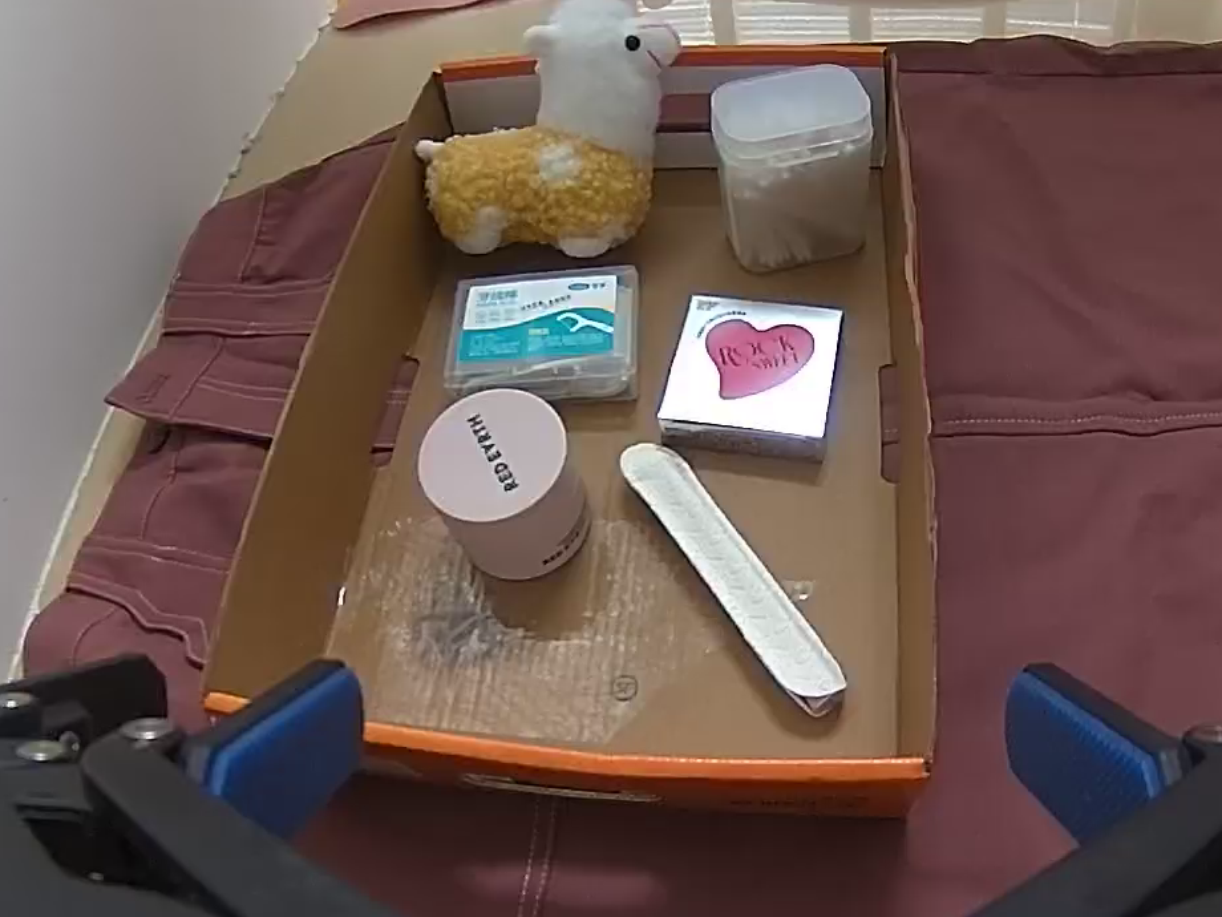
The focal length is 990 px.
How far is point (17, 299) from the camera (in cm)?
39.1
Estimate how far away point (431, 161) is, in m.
0.44
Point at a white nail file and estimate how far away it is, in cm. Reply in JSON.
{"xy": [780, 637], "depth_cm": 33.4}
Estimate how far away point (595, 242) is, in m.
0.43
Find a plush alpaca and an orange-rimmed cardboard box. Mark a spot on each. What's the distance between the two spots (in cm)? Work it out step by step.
Plush alpaca: pixel (566, 181), depth: about 41.7 cm
Orange-rimmed cardboard box: pixel (595, 679), depth: about 34.7 cm
Difference in the image plane: about 19.8 cm
Depth difference = 41.7 - 34.7 = 7.0 cm
Total distance = sqrt(difference in the image plane^2 + depth difference^2) = sqrt(19.8^2 + 7.0^2) = 21.0 cm
